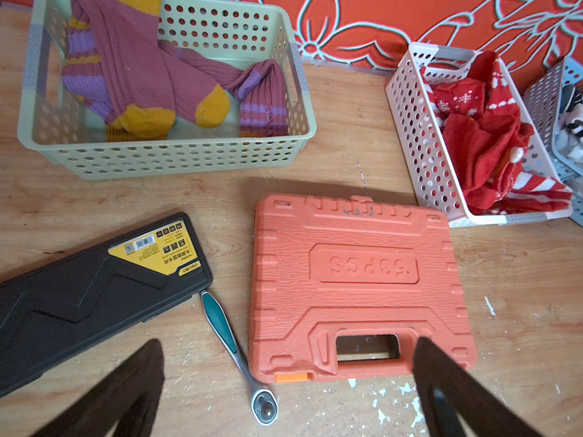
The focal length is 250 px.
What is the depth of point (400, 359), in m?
0.281
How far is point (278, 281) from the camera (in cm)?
26.0
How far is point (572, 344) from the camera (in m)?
0.383
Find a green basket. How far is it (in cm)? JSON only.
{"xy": [251, 35], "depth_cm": 38.0}
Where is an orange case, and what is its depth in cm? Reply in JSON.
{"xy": [356, 267], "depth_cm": 28.4}
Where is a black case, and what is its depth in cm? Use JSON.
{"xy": [53, 311], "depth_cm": 23.5}
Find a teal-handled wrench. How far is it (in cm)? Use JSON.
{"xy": [264, 404], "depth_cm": 25.6}
